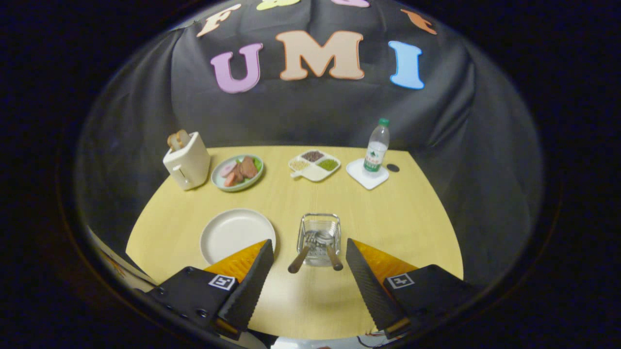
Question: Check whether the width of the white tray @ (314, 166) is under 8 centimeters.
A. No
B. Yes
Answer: A

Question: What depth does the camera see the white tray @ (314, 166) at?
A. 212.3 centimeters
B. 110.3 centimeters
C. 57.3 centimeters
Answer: C

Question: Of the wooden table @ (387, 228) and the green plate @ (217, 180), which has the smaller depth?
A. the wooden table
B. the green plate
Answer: A

